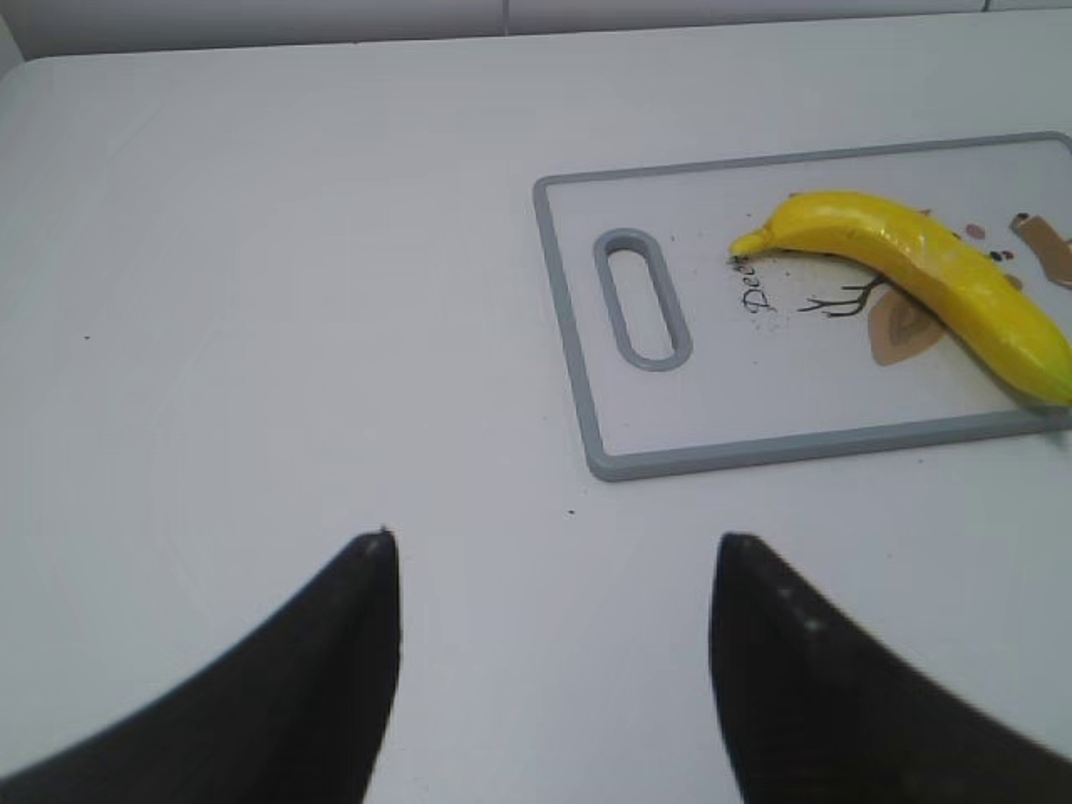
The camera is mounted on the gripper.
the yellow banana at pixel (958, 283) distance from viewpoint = 427 mm
